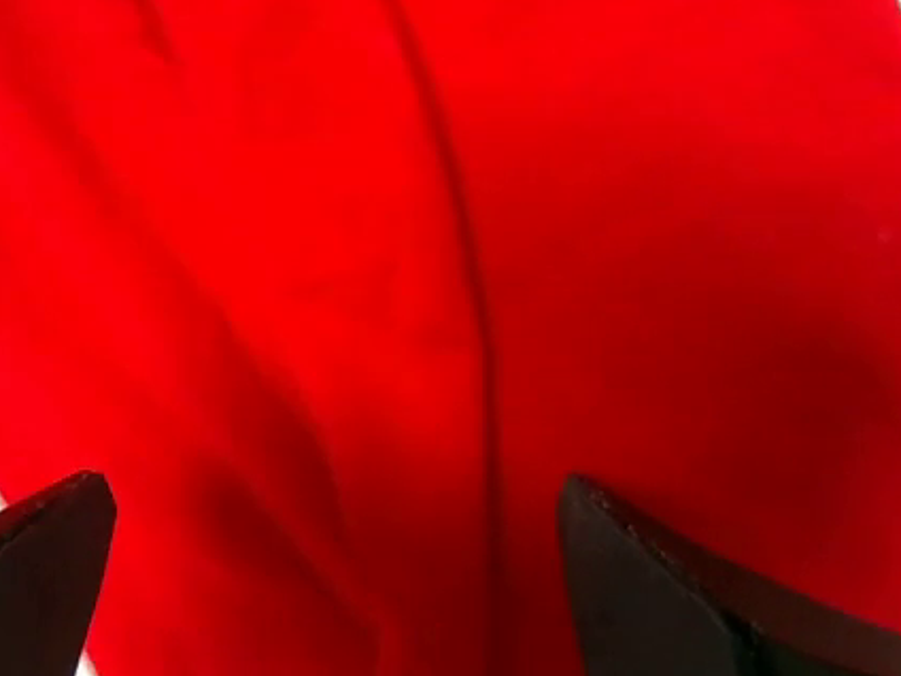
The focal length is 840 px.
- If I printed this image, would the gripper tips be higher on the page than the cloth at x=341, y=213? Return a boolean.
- False.
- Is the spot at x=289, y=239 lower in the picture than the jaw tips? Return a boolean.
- False.
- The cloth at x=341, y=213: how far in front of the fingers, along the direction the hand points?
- Approx. 1.5 in.
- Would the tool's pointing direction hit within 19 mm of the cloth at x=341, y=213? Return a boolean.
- False
